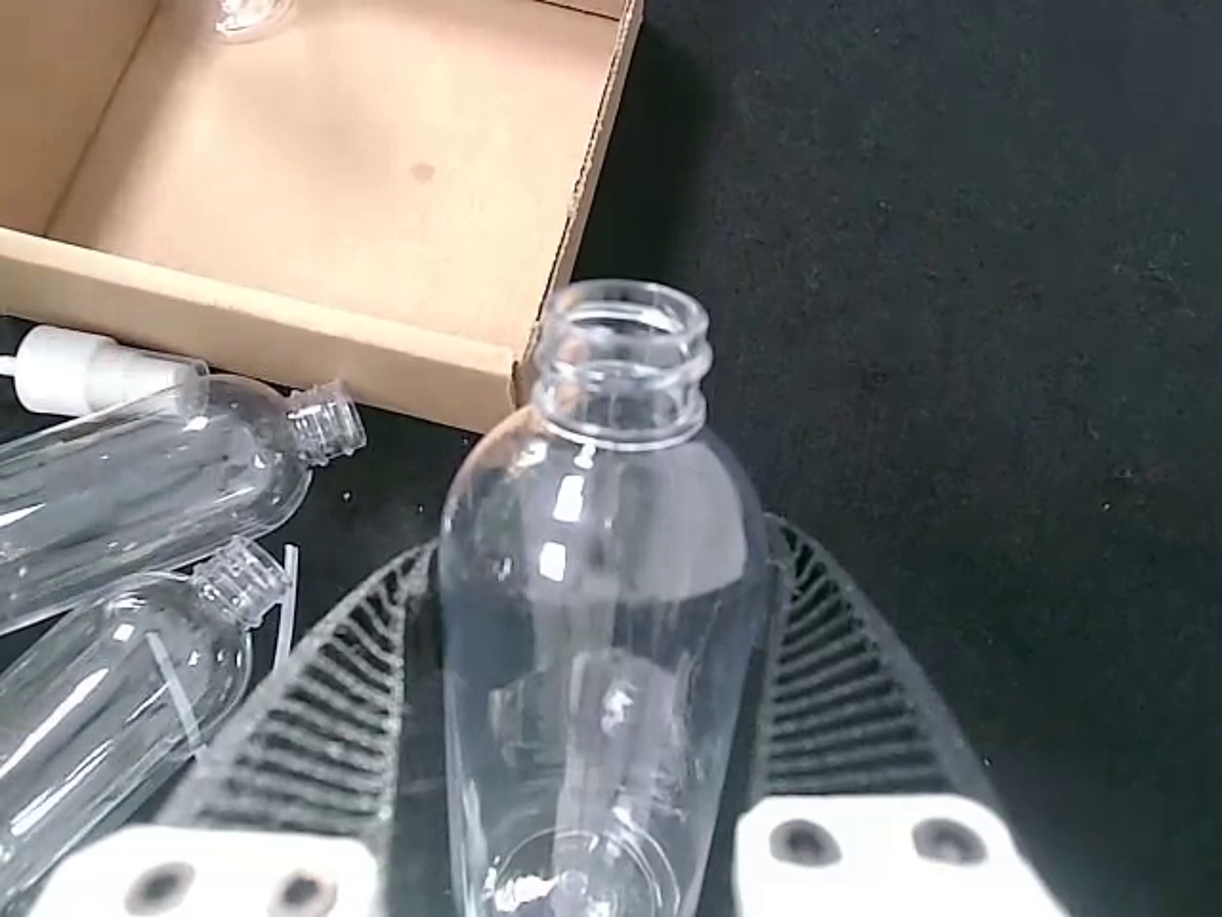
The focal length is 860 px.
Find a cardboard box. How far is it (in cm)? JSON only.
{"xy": [346, 195], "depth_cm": 26.3}
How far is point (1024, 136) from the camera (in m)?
0.273
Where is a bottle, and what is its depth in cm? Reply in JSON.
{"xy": [134, 679], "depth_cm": 19.7}
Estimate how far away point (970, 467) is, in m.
0.239
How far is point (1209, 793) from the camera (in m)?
0.214
